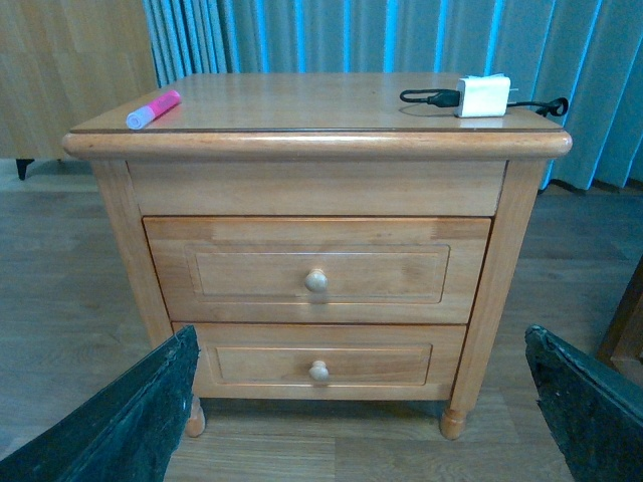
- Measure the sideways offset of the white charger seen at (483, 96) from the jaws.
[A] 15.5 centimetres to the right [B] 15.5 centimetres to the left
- A
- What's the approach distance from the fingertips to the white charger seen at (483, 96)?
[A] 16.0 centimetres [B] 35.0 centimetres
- B
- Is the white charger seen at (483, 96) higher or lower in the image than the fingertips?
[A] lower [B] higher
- B
